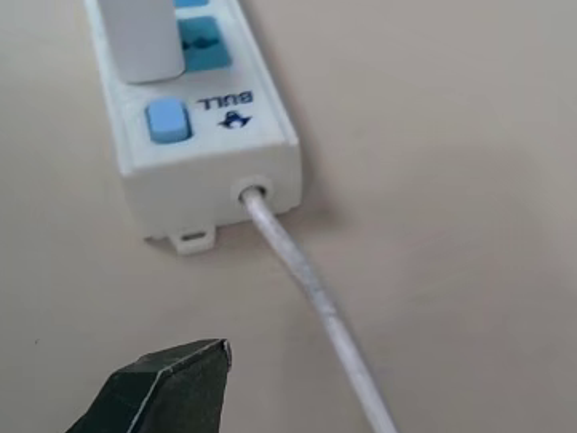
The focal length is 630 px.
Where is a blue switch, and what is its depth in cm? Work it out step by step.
Location: (167, 120)
Endpoints: (146, 120), (189, 120)
Apparent span = 189 − 146 = 43 px
Actual span ≈ 1.3 cm
Distance = focal length × actual span / apparent span = 630 × 1.3 / 43 = 19.0 cm
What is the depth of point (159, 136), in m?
0.196
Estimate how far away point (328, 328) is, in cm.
20.0
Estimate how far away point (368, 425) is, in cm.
18.6
